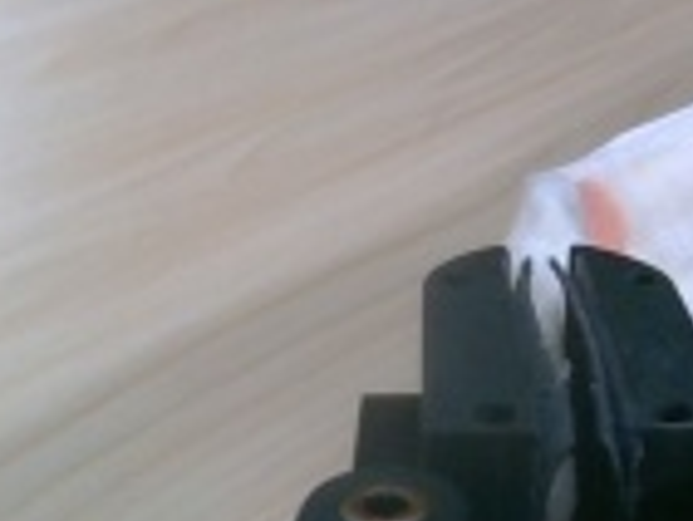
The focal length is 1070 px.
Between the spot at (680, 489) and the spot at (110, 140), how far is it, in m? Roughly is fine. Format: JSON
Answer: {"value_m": 0.28}
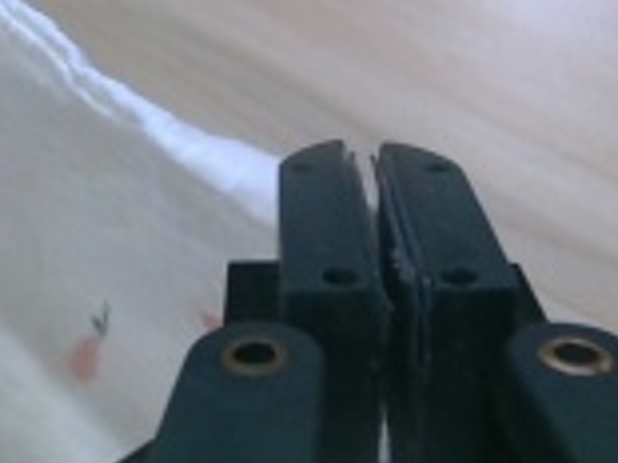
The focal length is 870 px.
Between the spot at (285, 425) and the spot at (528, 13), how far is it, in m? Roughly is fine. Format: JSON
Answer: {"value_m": 0.32}
